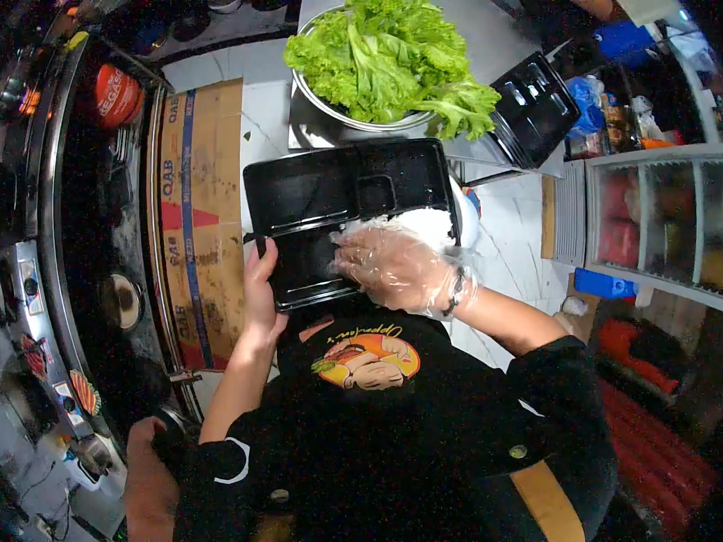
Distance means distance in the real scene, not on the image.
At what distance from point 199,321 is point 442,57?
1.460m

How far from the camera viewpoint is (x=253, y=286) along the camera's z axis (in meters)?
0.302

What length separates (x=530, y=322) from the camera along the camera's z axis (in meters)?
0.306

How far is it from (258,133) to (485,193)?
3.817 ft

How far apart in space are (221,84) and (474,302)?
1480 mm

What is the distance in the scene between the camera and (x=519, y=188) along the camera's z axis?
1.271 m

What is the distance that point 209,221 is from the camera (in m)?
1.202

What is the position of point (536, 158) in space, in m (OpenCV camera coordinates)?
(0.382, -0.243, 0.479)

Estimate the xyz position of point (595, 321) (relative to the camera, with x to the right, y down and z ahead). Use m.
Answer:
(1.586, 0.341, 1.353)

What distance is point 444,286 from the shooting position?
30.3 centimetres

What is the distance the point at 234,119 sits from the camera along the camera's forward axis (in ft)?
3.621

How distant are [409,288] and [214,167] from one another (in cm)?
127.5

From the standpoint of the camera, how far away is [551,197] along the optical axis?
1.294 meters

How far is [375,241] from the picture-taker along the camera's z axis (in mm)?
312

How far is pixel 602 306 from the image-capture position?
134.4cm

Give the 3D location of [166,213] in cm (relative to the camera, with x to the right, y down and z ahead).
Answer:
(-99.6, -29.9, 114.5)
